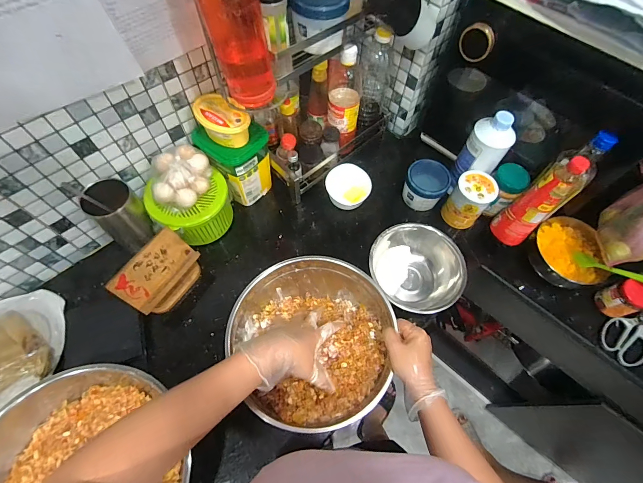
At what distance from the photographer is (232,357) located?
0.385m

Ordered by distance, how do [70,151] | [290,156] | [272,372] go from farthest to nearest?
1. [290,156]
2. [70,151]
3. [272,372]

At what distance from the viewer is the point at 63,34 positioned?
419 millimetres

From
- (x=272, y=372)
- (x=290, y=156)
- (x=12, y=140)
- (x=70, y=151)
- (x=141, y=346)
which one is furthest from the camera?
(x=290, y=156)

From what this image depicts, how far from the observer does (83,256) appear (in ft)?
2.358

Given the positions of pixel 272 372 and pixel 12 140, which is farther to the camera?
pixel 12 140

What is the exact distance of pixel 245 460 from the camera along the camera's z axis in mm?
552

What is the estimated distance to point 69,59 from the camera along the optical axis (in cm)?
44.5

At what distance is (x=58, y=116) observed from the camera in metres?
0.512

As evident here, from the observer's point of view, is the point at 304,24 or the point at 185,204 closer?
the point at 304,24

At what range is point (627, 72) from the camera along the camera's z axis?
1.627 ft

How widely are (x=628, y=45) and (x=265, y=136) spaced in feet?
2.089

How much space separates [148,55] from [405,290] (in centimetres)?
62.6

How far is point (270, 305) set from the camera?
2.054 ft

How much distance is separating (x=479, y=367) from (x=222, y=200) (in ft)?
4.191

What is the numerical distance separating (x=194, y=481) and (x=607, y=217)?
896 millimetres

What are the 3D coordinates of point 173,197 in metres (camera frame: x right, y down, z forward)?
(-0.279, -0.083, 0.625)

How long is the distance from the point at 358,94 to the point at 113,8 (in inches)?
17.69

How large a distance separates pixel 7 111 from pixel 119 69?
0.157 meters

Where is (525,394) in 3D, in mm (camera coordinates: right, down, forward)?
(818, 611, 1240)

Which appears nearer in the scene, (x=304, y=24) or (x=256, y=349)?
(x=256, y=349)

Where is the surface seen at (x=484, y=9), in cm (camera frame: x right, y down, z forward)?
(30.2, -42.6, 58.6)

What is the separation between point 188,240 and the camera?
0.691m
